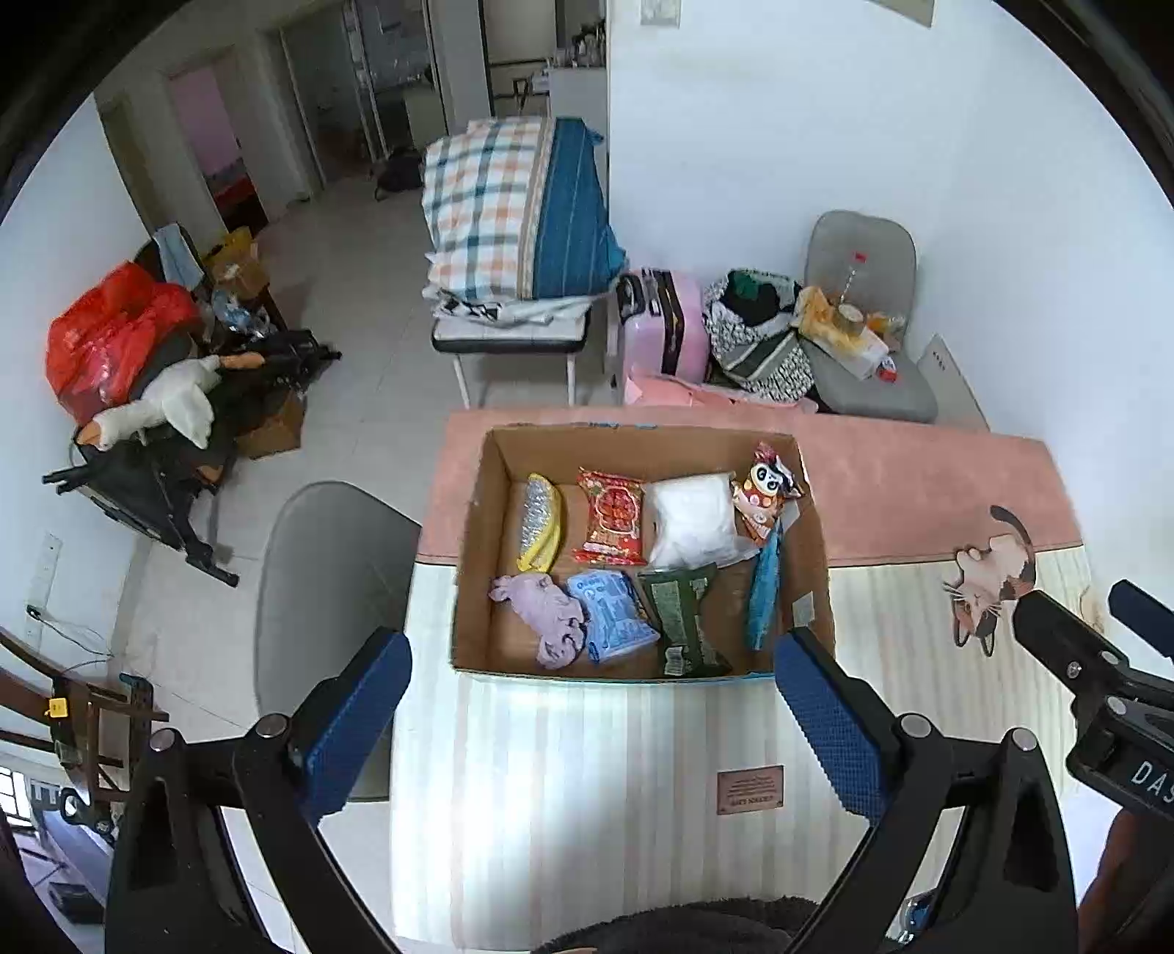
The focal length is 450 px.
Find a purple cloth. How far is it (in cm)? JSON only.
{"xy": [546, 616], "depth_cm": 43.5}
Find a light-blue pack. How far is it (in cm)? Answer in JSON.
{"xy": [613, 616], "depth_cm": 42.9}
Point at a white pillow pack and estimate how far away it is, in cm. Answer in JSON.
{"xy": [690, 513], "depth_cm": 47.5}
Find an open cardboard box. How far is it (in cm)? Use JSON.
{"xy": [469, 587], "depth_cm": 41.1}
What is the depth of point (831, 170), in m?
0.844
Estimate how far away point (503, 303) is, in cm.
111.4
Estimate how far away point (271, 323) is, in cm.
161.6
